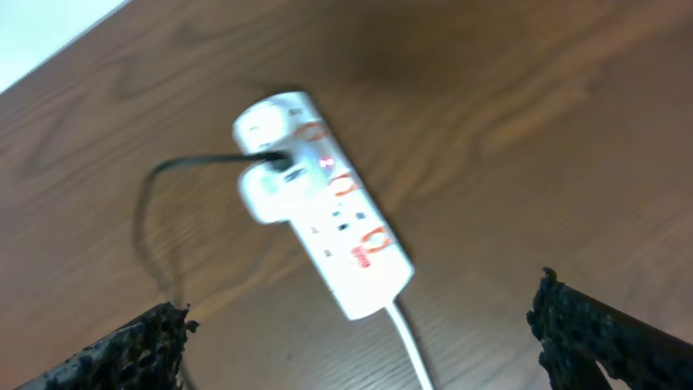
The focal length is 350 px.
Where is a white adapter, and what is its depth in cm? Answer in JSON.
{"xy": [311, 195], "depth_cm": 27.3}
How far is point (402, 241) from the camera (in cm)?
30.5
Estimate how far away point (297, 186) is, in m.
0.267
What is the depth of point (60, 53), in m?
0.394
